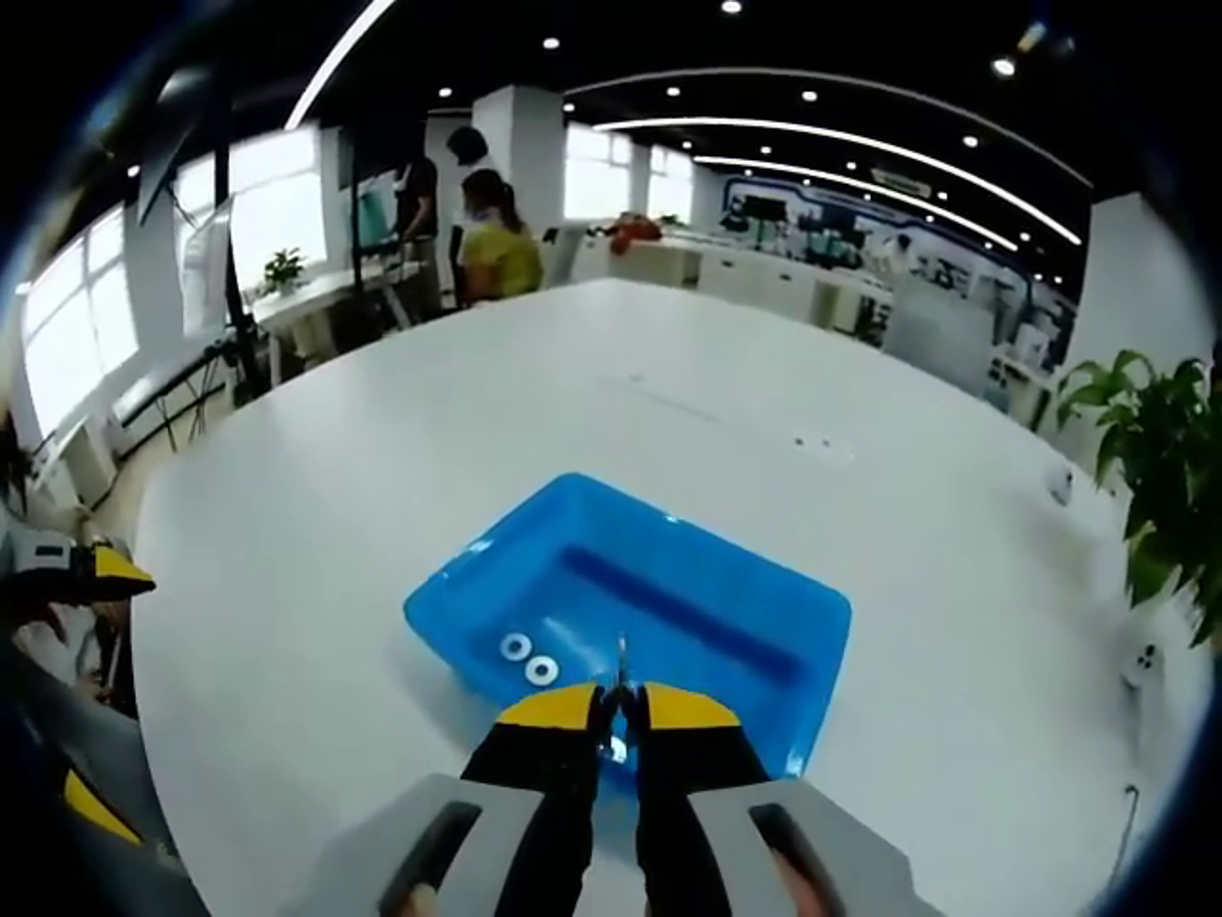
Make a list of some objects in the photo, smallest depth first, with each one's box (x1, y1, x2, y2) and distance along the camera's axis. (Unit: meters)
- white ring washer: [525, 655, 559, 688]; 0.183 m
- white ring washer: [500, 632, 533, 663]; 0.192 m
- blue plastic tray: [405, 474, 852, 778]; 0.235 m

